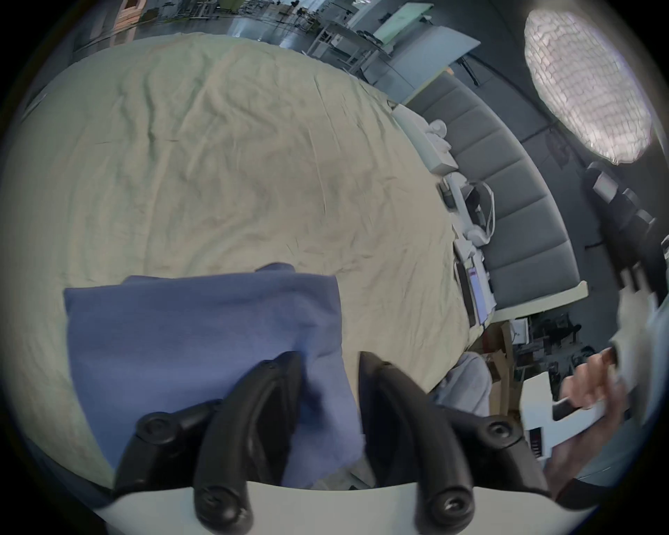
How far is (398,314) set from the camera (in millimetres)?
258

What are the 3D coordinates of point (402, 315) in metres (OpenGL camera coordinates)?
(0.095, -0.065, -0.262)

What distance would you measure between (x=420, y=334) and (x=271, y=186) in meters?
0.29

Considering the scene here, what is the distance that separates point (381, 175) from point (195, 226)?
0.34 metres

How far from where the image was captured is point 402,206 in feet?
1.19

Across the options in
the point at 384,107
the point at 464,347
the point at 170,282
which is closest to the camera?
the point at 170,282

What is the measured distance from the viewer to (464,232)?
1.706ft

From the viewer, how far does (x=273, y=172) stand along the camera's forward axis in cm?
21.8

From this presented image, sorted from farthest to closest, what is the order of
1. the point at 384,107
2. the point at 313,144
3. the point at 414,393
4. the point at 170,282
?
the point at 384,107 → the point at 313,144 → the point at 170,282 → the point at 414,393

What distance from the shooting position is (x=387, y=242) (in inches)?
11.62

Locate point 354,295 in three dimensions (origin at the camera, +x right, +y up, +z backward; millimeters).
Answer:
(24, -32, -229)

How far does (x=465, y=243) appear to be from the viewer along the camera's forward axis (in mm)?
453

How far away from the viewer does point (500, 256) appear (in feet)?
1.76

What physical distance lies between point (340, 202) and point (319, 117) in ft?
0.74

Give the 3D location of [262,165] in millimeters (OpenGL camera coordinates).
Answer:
(-89, 127, -212)

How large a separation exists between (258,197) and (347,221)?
0.12 meters

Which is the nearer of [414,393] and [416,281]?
[414,393]

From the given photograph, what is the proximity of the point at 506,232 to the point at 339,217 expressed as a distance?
2.117 feet

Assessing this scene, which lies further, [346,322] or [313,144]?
[313,144]

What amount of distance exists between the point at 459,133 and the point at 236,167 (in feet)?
2.92

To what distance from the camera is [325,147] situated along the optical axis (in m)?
0.29

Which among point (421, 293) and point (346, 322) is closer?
point (346, 322)

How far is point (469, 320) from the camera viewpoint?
1.268 feet
